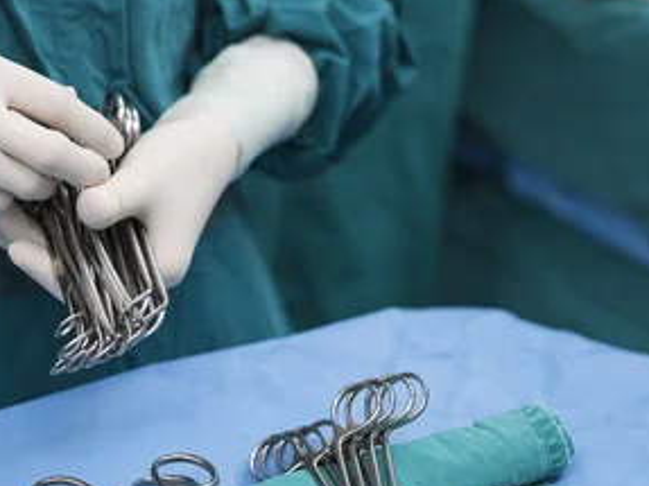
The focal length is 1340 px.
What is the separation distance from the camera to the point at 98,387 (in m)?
0.84

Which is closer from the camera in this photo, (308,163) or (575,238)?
(308,163)

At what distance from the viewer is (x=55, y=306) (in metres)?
0.95

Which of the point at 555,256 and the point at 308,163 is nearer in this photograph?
the point at 308,163

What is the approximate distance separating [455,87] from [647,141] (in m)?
0.25

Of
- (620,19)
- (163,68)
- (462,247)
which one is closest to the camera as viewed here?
(163,68)

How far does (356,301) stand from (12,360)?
0.90 meters

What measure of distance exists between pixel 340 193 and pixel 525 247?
1.22 ft

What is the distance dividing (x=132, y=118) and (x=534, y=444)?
338 millimetres

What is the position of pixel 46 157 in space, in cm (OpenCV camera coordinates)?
(-16, -5, 79)

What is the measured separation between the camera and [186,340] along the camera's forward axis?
101 cm

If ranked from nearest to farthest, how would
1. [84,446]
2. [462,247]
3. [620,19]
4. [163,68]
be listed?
[84,446], [163,68], [620,19], [462,247]

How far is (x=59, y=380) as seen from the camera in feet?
3.15

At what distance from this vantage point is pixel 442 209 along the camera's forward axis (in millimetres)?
1900

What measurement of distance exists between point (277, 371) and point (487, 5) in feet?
3.60

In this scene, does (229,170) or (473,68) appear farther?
(473,68)

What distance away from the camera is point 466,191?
2.03 metres

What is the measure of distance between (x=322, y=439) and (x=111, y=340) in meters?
0.13

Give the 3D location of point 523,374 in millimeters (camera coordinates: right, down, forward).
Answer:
(130, 86, 889)

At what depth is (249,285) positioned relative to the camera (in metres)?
1.05

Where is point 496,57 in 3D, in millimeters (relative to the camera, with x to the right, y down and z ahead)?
(239, -257, 1859)

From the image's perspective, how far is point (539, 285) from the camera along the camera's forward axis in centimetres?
195

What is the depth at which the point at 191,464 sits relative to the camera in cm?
77
